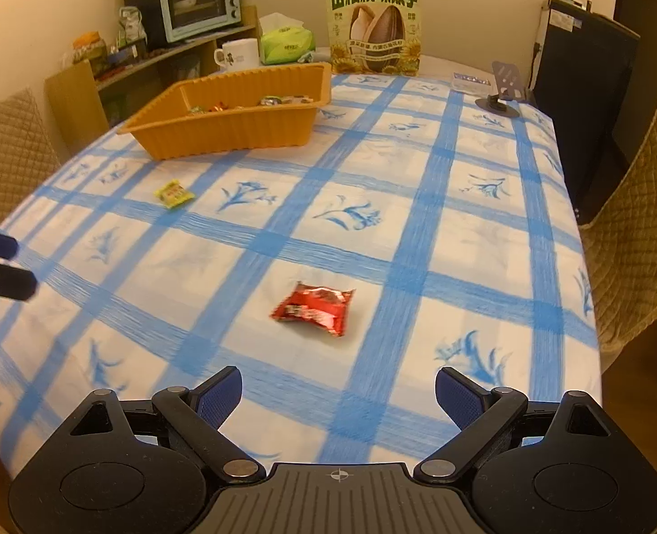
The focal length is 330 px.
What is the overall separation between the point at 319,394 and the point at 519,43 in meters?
1.367

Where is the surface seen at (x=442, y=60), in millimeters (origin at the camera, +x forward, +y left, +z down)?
(779, -312, -585)

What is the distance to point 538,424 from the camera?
7.1cm

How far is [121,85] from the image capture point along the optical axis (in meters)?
1.139

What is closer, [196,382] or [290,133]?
[196,382]

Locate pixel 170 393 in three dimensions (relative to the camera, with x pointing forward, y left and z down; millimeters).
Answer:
(83, 45, 35)

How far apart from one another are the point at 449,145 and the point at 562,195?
0.160 meters

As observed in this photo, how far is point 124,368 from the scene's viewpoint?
203 millimetres

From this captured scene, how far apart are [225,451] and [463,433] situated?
52 millimetres

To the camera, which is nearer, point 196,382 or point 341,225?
point 196,382

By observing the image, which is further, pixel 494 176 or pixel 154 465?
pixel 494 176

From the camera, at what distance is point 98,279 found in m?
0.263

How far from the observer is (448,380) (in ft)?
0.370

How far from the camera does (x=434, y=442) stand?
167 mm

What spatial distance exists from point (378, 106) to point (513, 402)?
0.511 metres

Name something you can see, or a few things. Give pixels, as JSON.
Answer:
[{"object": "toaster oven", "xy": [200, 5]}]

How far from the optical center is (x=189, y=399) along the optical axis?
0.283 ft

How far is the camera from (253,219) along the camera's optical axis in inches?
11.97
